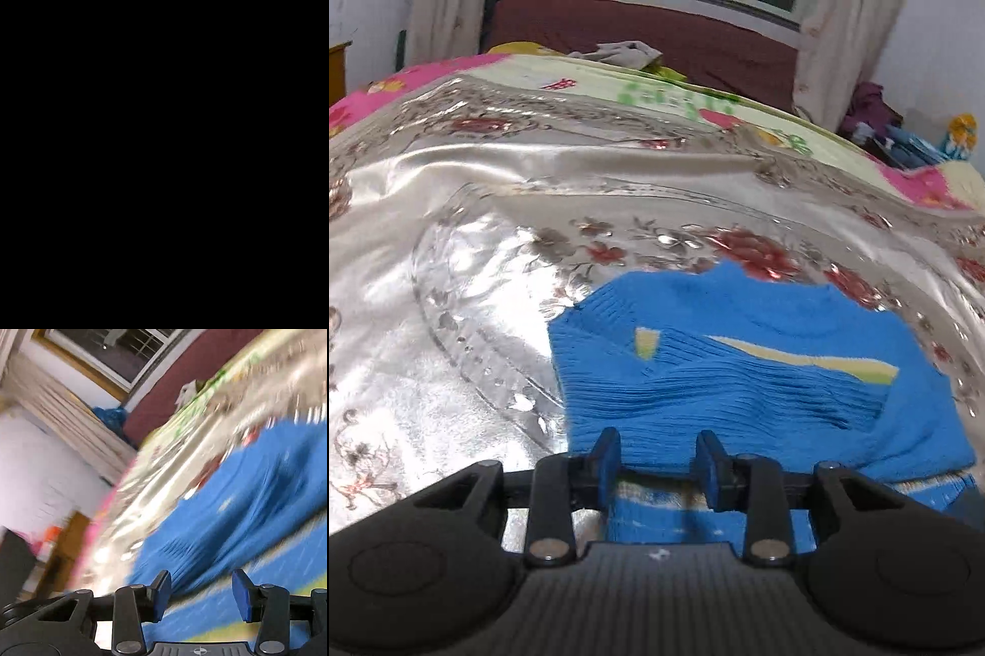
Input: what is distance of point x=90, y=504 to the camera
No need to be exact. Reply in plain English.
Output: In camera coordinates, point x=90, y=504 has a depth of 2.4 m.
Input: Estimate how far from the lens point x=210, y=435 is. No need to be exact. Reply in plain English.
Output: Point x=210, y=435 sits 0.6 m from the camera.
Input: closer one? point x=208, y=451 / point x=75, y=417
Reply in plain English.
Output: Of point x=75, y=417 and point x=208, y=451, the one nearer the lens is point x=208, y=451.
